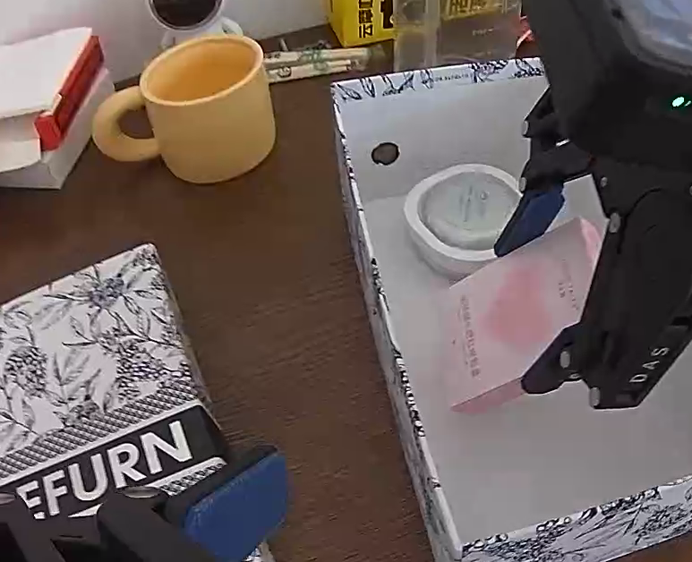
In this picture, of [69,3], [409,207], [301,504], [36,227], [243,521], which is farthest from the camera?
[69,3]

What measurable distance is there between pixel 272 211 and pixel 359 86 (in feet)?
0.40

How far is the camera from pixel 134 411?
341 millimetres

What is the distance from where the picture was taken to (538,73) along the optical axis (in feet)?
1.33

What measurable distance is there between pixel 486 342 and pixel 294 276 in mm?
142

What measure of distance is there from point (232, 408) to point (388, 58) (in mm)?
361

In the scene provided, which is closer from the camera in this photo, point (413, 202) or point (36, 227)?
point (413, 202)

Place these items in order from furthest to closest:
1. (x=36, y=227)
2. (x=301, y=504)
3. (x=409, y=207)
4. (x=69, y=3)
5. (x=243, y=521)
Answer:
1. (x=69, y=3)
2. (x=36, y=227)
3. (x=409, y=207)
4. (x=301, y=504)
5. (x=243, y=521)

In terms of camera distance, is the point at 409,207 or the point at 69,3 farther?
the point at 69,3

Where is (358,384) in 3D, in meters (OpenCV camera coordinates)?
(0.006, 0.059, 0.384)

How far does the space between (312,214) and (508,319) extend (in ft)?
0.58

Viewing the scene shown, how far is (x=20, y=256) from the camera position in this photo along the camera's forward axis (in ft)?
1.57

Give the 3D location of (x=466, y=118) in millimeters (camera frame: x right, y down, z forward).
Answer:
(77, -107, 426)

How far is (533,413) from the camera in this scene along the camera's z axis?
0.35 metres

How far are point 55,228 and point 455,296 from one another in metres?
0.32

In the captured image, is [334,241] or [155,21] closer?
[334,241]

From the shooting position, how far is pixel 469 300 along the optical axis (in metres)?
0.38

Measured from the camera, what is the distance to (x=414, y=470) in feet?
1.00

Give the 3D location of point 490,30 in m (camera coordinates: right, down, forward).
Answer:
(0.105, -0.195, 0.487)

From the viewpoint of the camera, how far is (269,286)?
1.430 ft

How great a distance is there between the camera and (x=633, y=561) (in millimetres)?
297

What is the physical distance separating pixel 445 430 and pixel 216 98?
26.9cm

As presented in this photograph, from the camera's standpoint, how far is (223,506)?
0.11 metres
